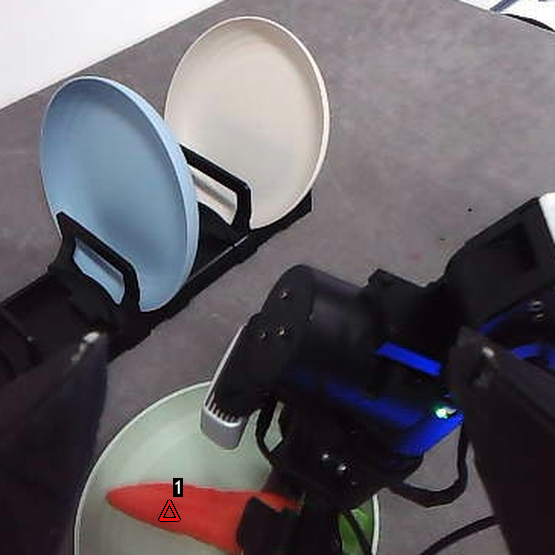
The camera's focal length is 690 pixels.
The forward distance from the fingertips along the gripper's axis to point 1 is 255 millimetres.
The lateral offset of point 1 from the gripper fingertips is 75 millimetres to the left.
